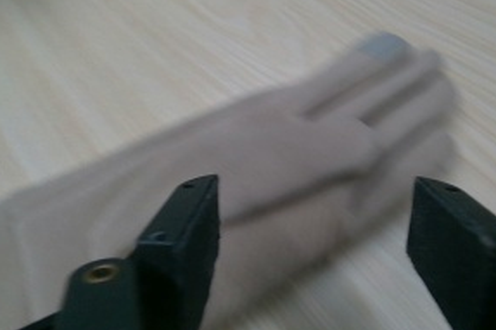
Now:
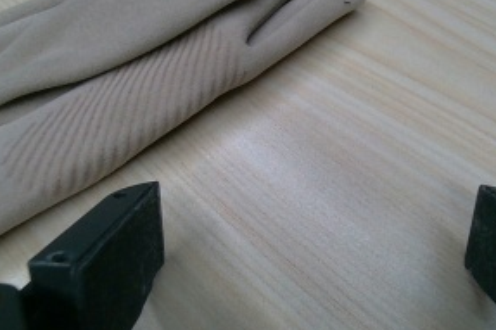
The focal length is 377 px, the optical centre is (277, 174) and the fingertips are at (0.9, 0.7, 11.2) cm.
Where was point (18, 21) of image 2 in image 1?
[144, 154]
